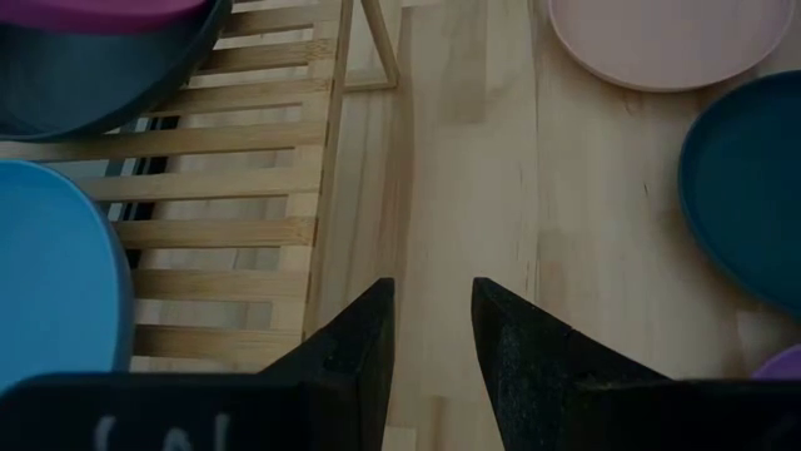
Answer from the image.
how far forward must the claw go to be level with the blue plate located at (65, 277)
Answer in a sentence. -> Measured along the approach axis, the fingertips are short of the blue plate located at (65, 277) by 3.0 inches.
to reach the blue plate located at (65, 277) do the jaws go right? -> No
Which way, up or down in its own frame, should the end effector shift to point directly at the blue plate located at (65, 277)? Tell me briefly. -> Move down.
